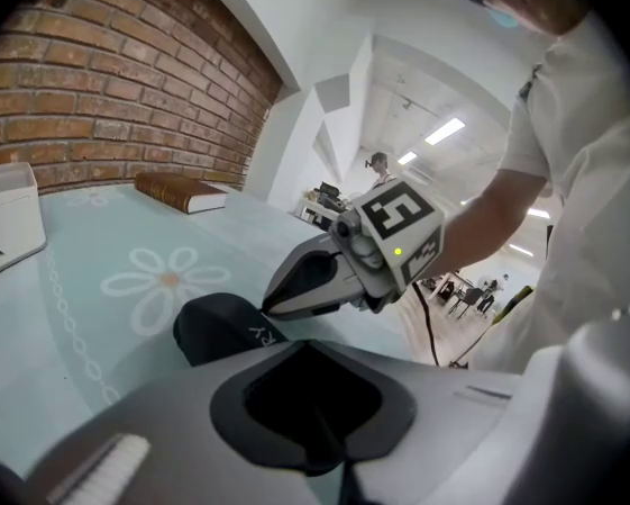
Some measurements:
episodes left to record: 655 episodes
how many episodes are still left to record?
655 episodes
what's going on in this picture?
a wide-angle view from a gripper shows another gripper with black and white markers touching a dark object on a pale blue flowered surface, with a person in a white shirt alongside.
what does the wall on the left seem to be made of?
brick
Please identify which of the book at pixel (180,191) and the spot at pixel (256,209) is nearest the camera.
the book at pixel (180,191)
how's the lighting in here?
bright indoor lighting
